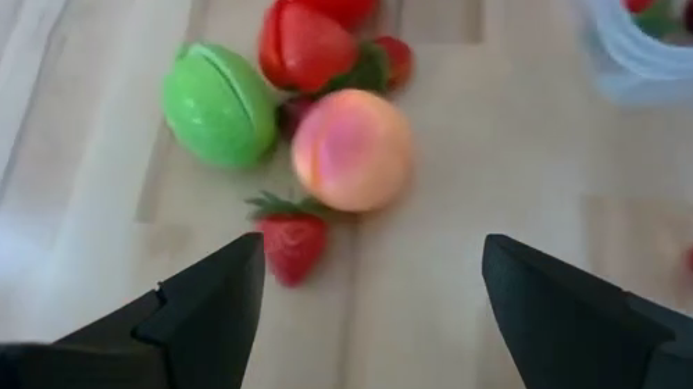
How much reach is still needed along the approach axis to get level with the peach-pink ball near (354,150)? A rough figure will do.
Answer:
About 8 centimetres
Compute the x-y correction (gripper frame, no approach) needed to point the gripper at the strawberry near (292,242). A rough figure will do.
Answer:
Left: 3 centimetres, down: 4 centimetres
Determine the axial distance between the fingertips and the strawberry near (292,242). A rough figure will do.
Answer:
About 8 centimetres
